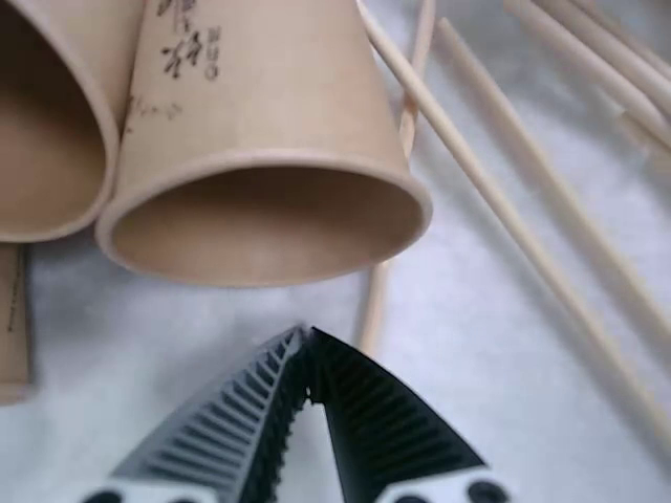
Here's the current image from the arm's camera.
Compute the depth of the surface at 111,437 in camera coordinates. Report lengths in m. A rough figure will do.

0.15

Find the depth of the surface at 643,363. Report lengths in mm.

127

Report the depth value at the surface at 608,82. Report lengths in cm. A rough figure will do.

14

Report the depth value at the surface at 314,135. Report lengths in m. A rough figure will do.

0.08

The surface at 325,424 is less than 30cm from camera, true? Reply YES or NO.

YES

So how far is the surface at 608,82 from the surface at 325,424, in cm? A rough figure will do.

13

